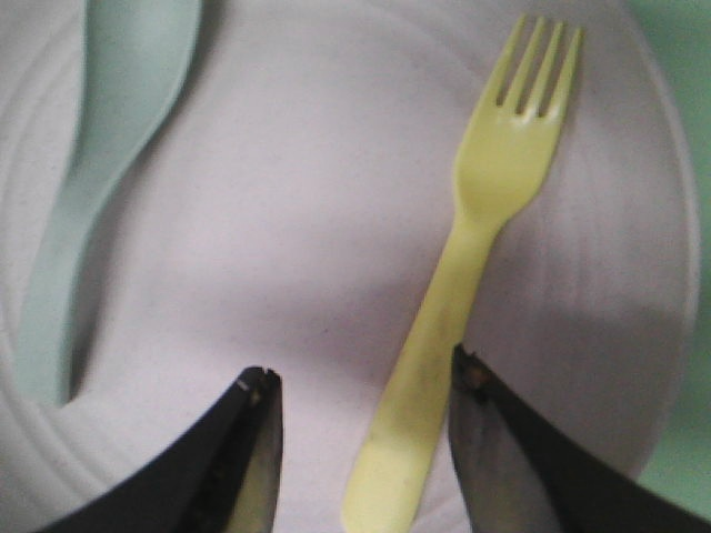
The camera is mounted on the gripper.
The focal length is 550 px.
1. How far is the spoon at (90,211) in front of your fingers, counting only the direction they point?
6.3 centimeters.
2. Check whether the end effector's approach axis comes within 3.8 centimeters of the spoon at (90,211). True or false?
False.
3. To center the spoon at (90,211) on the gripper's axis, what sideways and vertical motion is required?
8.3 centimeters to the left, then 2.4 centimeters up.
